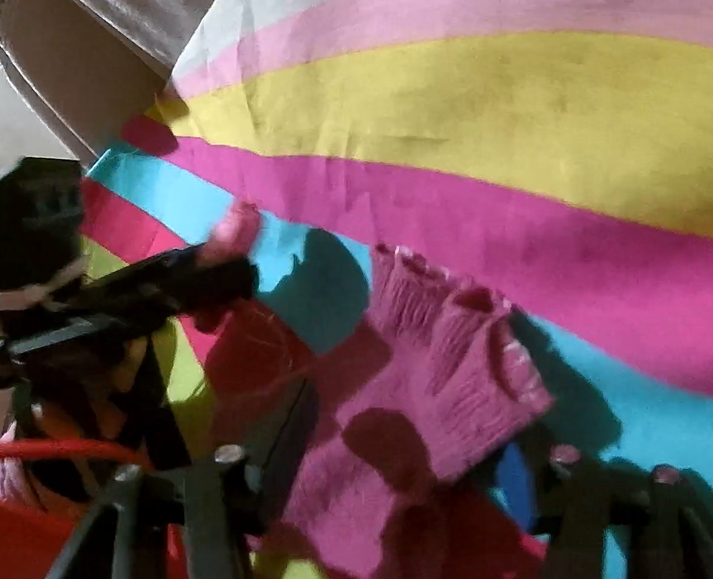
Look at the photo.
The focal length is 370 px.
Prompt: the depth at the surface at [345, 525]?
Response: Estimated at 4.6in.

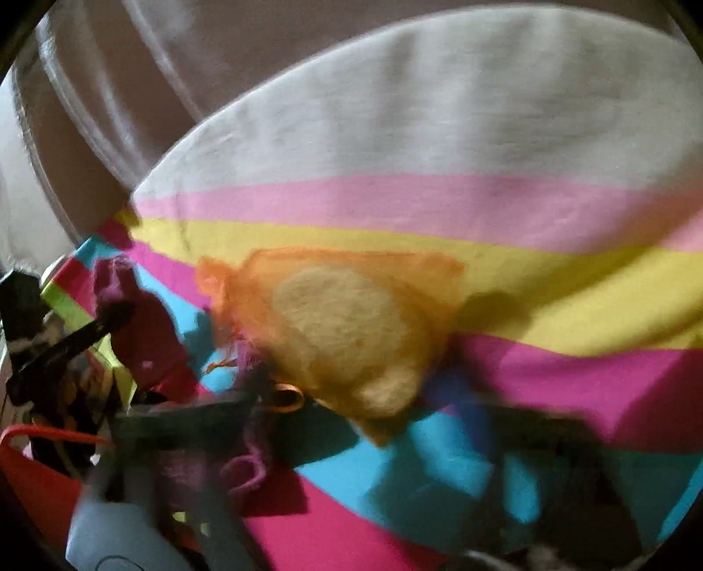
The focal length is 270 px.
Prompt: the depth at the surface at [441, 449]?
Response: Estimated at 3.9in.

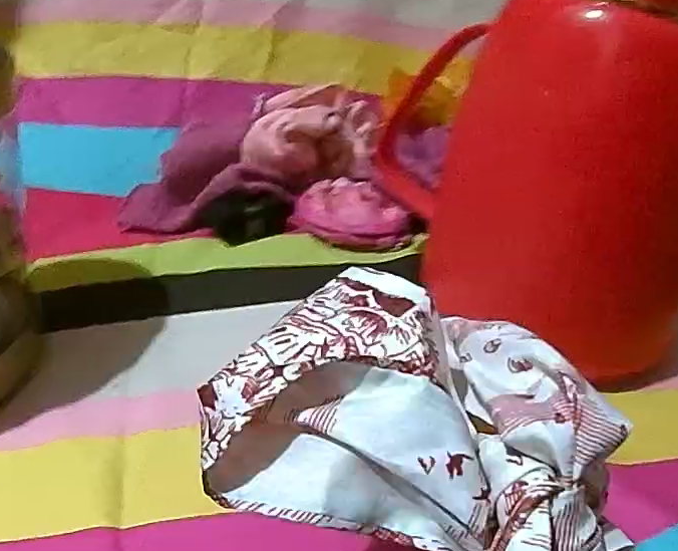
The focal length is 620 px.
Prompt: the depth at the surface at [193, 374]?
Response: Estimated at 10.2in.

